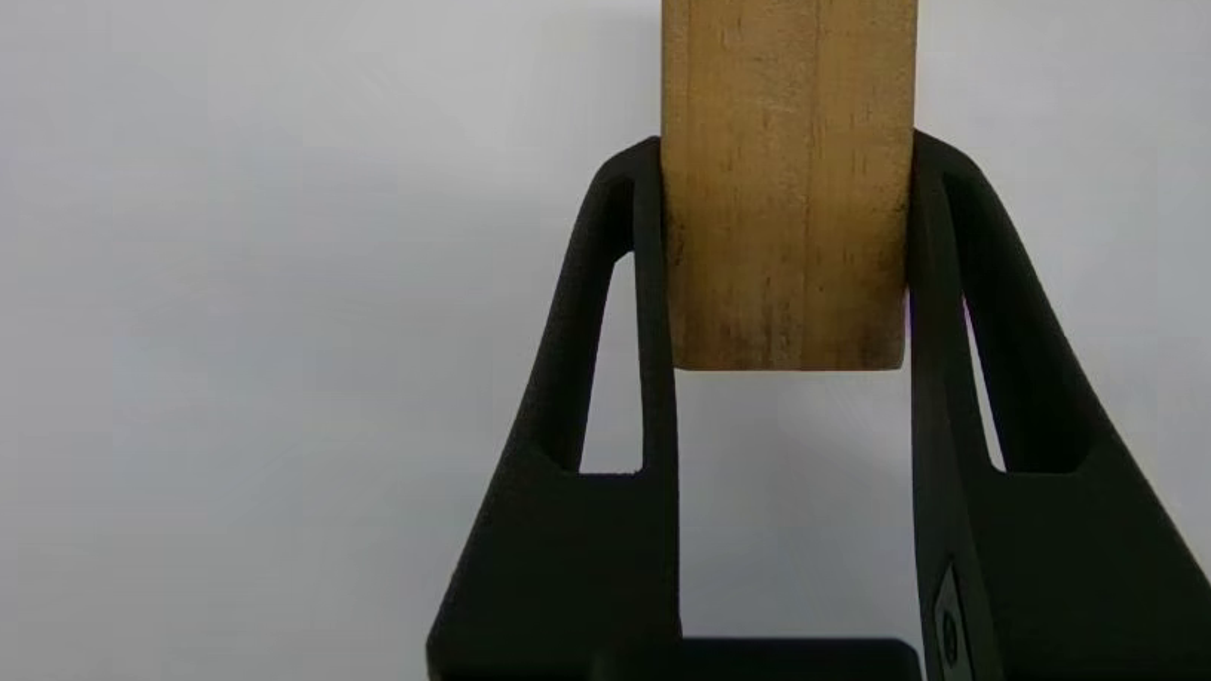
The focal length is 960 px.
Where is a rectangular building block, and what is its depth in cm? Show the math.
Pixel: (788, 110)
Opposite edges: (662, 113), (913, 114)
Size in the image = √((913 - 662)² + (114 - 113)²) = 251 px
True size ≈ 3.2 cm
Depth = focal length × true size / size in the image = 960 × 3.2 / 251 = 12.2 cm
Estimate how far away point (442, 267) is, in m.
0.189
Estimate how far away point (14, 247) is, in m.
0.188
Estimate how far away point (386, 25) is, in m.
0.192
